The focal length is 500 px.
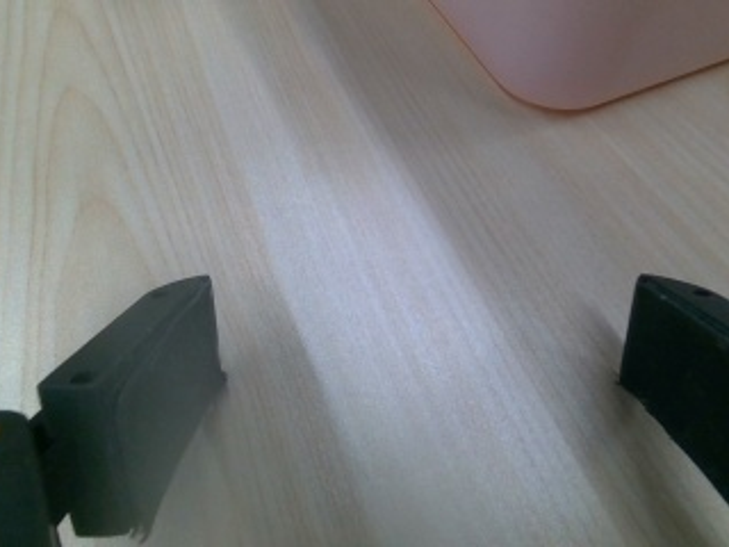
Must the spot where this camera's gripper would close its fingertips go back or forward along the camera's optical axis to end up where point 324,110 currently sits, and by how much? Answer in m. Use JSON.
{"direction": "forward", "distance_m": 0.025}

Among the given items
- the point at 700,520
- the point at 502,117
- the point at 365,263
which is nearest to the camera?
the point at 700,520

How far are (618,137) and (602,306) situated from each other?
0.052 meters

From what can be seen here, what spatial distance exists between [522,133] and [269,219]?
0.071 m

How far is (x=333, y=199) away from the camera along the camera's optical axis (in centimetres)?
12.3

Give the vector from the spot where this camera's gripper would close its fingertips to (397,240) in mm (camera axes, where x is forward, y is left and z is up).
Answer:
(5, 3, 14)

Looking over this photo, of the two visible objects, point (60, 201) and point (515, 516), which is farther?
point (60, 201)

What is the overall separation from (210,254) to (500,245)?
0.223 feet

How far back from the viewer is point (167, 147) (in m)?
0.132

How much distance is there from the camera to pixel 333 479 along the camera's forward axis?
93 millimetres

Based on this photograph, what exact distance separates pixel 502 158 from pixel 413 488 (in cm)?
8.4

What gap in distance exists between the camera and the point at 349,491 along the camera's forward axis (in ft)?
0.301

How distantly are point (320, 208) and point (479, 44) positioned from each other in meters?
0.071

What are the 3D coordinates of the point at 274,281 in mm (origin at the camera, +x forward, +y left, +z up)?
(113, 20, -2)

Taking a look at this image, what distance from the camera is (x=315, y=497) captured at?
0.091m

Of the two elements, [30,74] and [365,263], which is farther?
[30,74]

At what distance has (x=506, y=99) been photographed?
0.138 meters

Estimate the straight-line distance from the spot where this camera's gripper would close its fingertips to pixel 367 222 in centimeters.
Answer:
2.3

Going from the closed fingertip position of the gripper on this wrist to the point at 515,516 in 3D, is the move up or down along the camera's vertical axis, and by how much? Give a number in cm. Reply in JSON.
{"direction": "down", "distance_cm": 3.8}

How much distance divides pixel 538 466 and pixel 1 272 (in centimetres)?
12.5

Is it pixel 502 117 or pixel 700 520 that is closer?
pixel 700 520

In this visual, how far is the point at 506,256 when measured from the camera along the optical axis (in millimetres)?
115

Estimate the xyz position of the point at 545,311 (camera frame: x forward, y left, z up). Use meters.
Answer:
(0.108, -0.040, -0.008)

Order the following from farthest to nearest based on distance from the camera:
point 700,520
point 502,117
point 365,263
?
point 502,117, point 365,263, point 700,520

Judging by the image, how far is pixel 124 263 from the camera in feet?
0.381

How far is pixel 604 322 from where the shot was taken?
10.7 centimetres

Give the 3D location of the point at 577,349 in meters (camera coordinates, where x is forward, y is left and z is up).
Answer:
(0.104, -0.045, -0.016)
